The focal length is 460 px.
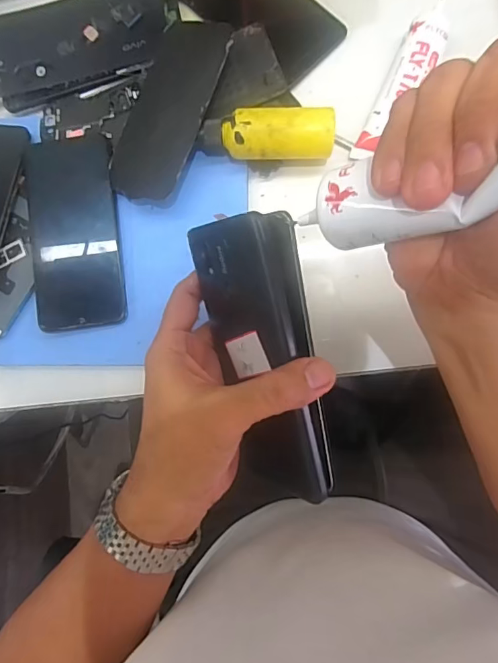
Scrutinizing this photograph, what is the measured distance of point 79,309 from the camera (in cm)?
36.0

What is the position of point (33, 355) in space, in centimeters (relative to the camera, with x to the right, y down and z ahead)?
(-17.5, 2.0, 36.5)

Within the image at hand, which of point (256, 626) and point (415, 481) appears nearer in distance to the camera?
point (256, 626)

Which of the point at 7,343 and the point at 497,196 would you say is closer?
the point at 497,196

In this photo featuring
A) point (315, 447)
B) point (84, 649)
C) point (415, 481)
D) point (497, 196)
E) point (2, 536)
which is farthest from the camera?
point (2, 536)

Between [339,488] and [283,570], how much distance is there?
16.5 cm

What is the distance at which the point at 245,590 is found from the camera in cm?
32.6

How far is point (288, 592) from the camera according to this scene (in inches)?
12.63

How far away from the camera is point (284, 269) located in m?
0.24

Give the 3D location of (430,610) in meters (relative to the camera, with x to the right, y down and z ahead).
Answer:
(0.109, 0.170, 0.293)

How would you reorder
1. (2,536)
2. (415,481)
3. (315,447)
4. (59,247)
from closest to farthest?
(315,447) < (59,247) < (415,481) < (2,536)

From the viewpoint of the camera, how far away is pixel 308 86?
0.39 meters

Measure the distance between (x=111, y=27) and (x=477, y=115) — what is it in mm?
348

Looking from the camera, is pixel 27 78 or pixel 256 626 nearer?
pixel 256 626

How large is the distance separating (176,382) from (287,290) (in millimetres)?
79

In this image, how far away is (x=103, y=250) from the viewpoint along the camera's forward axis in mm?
365

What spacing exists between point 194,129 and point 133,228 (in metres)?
0.09

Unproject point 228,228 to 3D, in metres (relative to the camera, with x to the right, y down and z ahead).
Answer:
(-0.012, -0.056, 0.252)

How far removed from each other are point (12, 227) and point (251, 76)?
23.6 cm

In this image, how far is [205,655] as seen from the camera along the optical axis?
0.889 ft

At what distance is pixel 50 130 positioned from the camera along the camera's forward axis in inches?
15.49

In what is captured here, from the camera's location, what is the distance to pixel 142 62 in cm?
38.5

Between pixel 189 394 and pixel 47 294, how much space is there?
0.596ft
